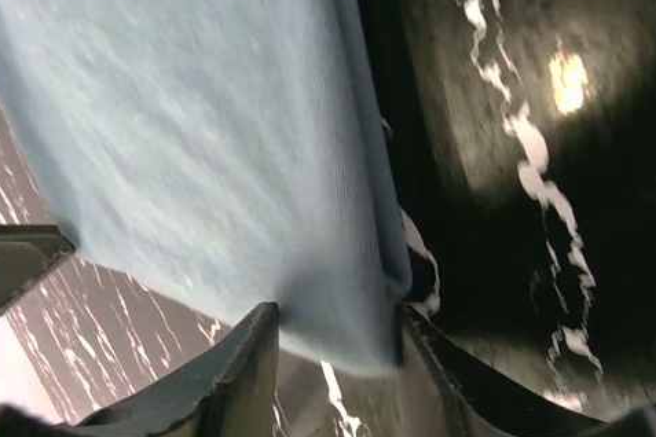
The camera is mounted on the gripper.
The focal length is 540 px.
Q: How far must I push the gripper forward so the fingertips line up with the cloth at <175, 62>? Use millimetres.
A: Around 60 millimetres to go.
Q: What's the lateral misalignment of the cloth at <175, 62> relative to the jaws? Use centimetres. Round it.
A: 5 centimetres to the left or so.
